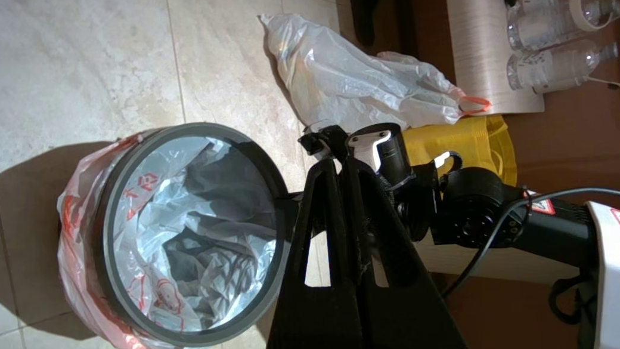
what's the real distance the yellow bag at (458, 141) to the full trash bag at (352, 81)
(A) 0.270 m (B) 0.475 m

(A)

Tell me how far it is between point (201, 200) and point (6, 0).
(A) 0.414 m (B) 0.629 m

(A)

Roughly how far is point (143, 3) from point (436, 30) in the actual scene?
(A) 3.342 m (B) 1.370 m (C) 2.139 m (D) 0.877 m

(D)

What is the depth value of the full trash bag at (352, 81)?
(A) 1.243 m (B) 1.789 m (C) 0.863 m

(C)

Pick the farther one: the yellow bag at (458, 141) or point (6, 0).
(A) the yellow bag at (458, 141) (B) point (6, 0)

(A)

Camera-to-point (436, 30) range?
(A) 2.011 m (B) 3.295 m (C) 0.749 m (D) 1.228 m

(D)

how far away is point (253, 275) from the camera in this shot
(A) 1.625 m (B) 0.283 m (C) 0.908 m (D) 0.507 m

(D)

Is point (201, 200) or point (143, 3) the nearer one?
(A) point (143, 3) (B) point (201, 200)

(B)

